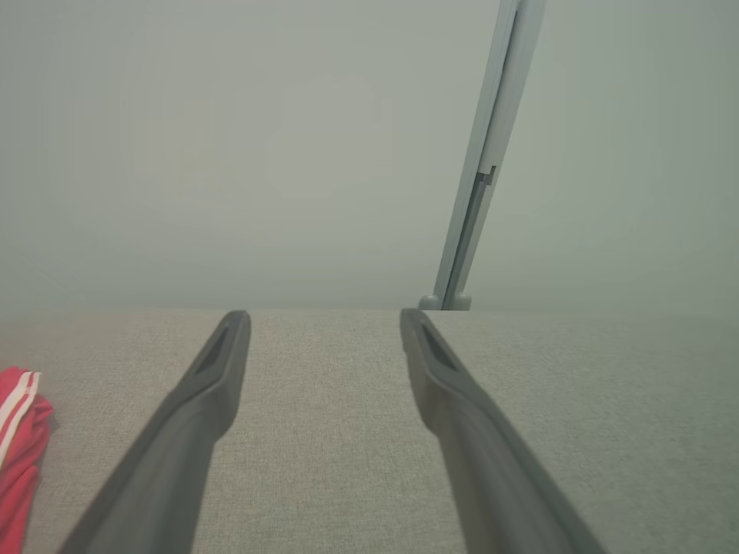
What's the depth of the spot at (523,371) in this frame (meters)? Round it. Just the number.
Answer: 0.38
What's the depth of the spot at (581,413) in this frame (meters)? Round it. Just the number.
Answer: 0.33
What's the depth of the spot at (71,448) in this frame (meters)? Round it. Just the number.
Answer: 0.23
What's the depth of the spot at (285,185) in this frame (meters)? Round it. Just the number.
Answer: 0.65
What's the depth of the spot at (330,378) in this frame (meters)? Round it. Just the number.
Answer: 0.33
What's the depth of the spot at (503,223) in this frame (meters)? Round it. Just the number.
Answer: 0.78
